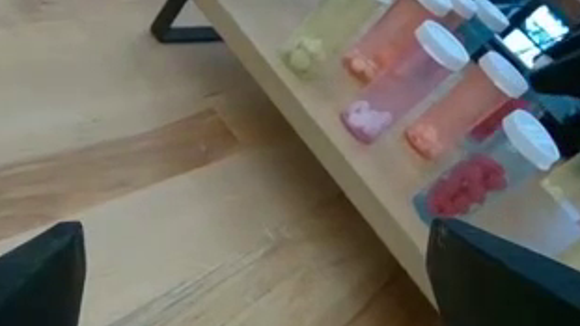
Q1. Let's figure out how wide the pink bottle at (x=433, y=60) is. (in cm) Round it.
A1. About 2 centimeters

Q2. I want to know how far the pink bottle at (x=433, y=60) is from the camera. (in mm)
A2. About 269 millimeters

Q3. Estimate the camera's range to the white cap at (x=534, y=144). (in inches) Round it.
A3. About 10 inches

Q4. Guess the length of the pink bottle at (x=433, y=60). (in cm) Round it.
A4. About 6 centimeters

